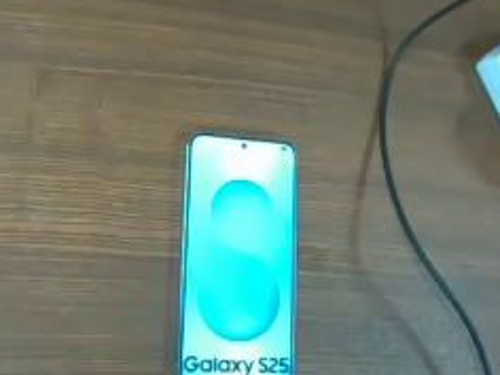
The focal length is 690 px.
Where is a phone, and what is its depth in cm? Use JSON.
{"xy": [238, 248], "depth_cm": 40.8}
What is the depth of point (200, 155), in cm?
41.2
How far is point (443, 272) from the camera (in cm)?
45.6
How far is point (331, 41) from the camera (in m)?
0.462
